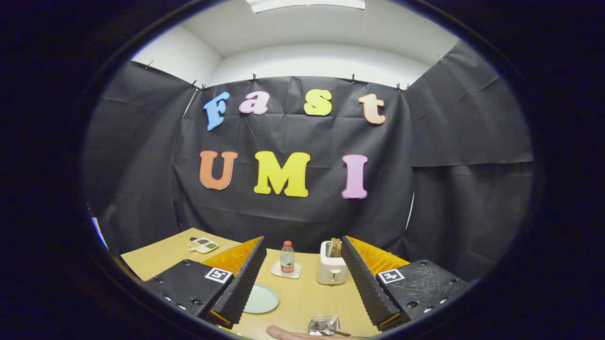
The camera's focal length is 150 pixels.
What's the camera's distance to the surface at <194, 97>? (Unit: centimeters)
101.4
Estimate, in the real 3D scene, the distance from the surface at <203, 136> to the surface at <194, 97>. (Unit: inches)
23.3
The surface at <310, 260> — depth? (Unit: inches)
26.7
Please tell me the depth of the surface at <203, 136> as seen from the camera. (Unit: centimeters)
102.0
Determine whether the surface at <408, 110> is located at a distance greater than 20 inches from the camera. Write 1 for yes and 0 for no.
1
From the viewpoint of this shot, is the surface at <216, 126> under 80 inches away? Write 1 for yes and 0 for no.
1
